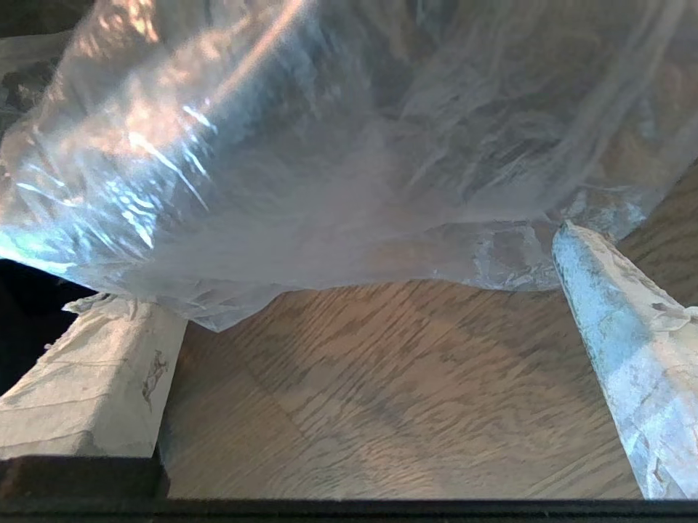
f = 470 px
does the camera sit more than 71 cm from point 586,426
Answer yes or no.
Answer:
no
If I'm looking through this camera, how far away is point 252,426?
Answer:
46 cm
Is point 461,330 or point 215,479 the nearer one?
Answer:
point 461,330
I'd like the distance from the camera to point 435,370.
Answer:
37 cm
